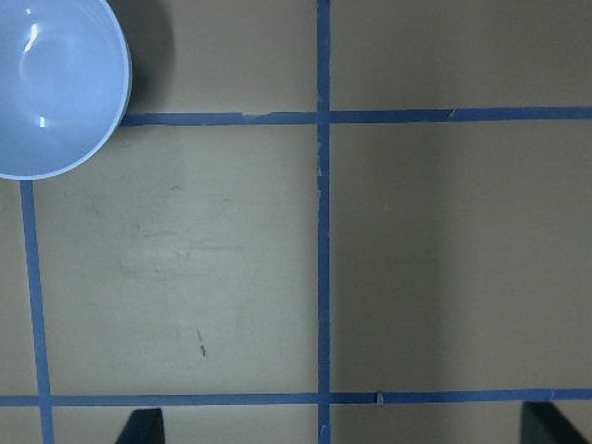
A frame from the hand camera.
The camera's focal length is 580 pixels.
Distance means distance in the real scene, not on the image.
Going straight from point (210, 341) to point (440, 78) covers 28.5 cm.
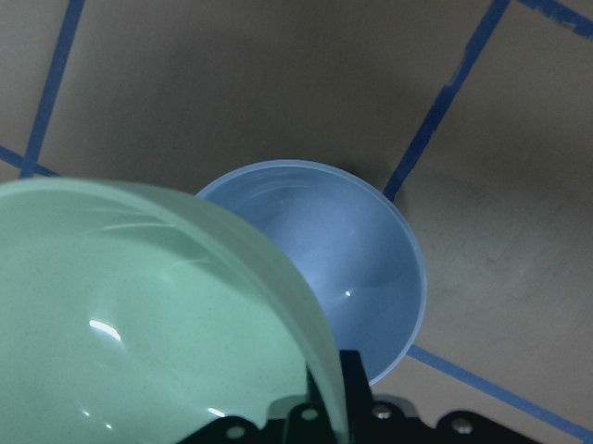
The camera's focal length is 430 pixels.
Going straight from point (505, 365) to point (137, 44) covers 34.6 cm.
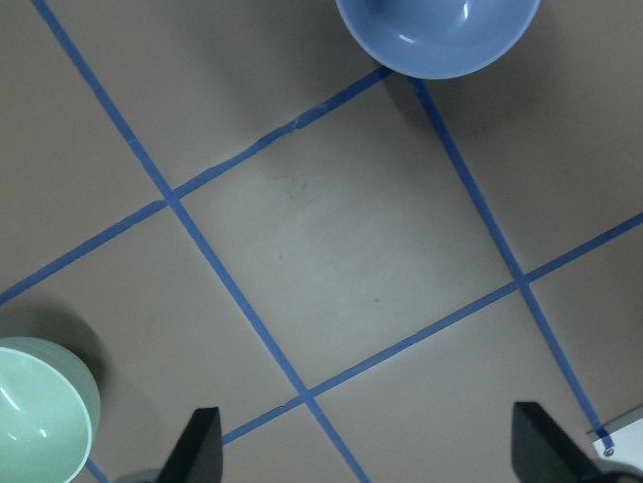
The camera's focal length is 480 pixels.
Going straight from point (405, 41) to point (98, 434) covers 47.4 cm.
